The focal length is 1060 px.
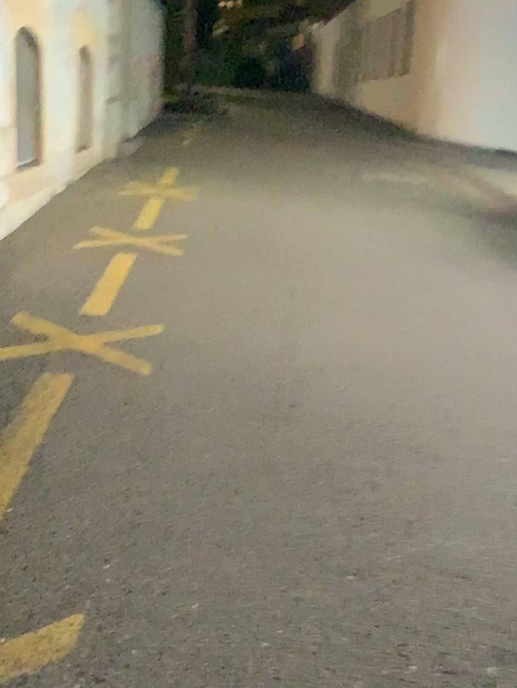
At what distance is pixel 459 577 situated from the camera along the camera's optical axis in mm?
3146

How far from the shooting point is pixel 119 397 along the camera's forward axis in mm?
4477

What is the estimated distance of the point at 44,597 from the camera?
283cm

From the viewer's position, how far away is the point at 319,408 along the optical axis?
4.56 meters

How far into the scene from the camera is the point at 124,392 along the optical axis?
4543 mm

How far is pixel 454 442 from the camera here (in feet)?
14.1

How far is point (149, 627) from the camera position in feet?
8.95

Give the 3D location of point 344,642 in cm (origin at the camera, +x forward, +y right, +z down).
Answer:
(273, 22, 78)

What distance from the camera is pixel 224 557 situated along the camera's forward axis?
3148mm

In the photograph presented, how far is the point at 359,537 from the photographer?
11.0 ft
